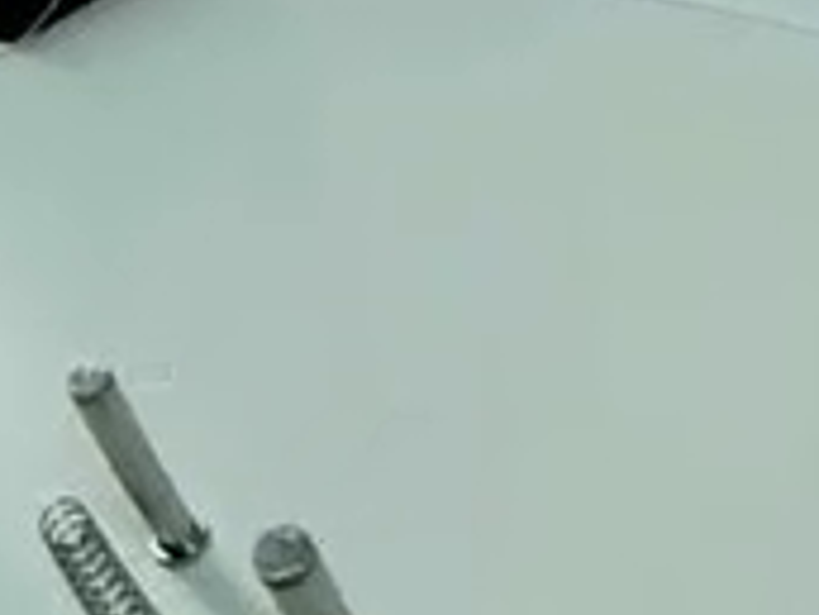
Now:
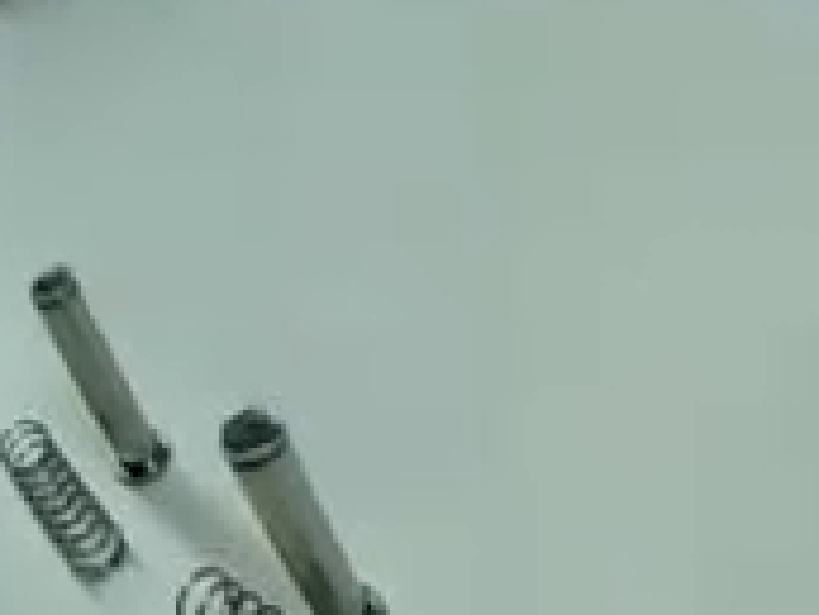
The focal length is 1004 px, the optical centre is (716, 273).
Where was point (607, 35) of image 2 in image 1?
[649, 98]
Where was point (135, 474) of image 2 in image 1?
[175, 556]
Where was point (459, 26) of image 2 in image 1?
[501, 85]
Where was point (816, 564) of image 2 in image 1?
out of view
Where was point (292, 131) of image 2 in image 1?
[333, 197]
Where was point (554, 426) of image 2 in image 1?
[587, 521]
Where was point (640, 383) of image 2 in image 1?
[674, 477]
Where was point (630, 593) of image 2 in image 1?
out of view
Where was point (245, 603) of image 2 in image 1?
out of view
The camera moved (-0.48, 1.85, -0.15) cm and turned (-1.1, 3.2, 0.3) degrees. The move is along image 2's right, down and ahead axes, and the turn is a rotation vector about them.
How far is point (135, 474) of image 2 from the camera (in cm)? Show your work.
Same point in image 1: (175, 556)
Lens distortion: too large to triangulate
Depth ≈ 21.4 cm
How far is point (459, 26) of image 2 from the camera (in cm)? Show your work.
Same point in image 1: (501, 85)
Lens distortion: too large to triangulate
Depth ≈ 41.1 cm
